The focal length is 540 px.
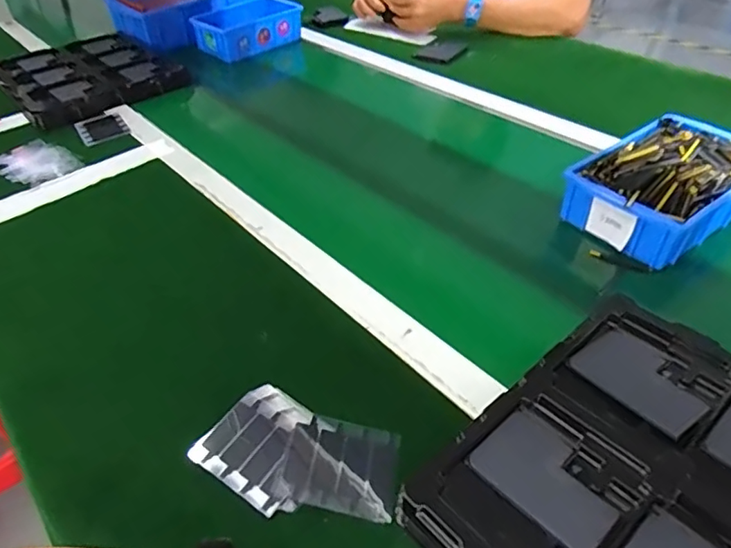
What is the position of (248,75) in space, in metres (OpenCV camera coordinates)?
(-0.242, -0.409, 1.094)

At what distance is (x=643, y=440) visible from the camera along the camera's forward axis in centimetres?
40.0

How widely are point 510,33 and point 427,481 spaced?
0.989 metres

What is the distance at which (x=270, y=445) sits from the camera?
0.422 meters

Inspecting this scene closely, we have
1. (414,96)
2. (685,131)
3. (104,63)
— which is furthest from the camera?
(414,96)

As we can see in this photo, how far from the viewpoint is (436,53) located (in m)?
1.038

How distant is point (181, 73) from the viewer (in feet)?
2.951

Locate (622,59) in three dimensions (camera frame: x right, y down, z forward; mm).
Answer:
(450, -378, 992)

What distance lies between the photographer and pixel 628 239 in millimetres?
588

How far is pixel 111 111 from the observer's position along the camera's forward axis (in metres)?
0.849

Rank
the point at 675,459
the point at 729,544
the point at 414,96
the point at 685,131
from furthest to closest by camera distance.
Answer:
1. the point at 414,96
2. the point at 685,131
3. the point at 675,459
4. the point at 729,544

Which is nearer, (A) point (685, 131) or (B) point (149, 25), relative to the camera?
(A) point (685, 131)

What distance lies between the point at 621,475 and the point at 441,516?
12.7cm

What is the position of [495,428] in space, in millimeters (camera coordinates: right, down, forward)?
(95, 114, 404)

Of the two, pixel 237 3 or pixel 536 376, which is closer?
pixel 536 376

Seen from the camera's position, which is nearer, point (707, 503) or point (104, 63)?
point (707, 503)

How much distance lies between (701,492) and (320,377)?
0.293 m

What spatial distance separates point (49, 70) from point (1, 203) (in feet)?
1.246

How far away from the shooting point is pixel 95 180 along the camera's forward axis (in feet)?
2.475

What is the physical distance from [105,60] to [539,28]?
0.845m

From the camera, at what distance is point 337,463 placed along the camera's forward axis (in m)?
0.418

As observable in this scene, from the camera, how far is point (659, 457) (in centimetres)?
38.8

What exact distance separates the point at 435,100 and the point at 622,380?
46.70 inches
